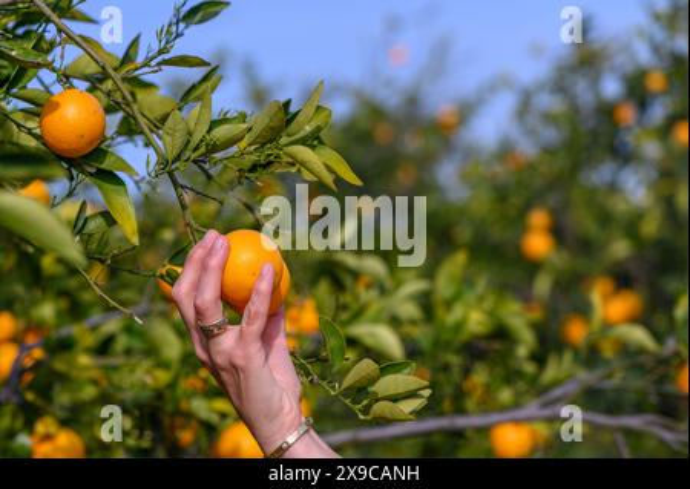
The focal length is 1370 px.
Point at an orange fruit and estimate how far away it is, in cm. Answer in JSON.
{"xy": [250, 269], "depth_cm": 110.4}
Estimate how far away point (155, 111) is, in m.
1.263
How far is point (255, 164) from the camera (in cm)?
117.1
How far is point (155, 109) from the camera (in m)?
1.264
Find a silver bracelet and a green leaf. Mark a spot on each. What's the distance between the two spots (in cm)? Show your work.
Silver bracelet: pixel (292, 439), depth ≈ 110.2 cm
Green leaf: pixel (117, 203), depth ≈ 115.7 cm
Gap across the image ≈ 24.3 cm
Depth gap = 115.7 − 110.2 = 5.5 cm
Straight-line distance = √(gap across the image² + depth gap²) = √(24.3² + 5.5²) = 24.9 cm
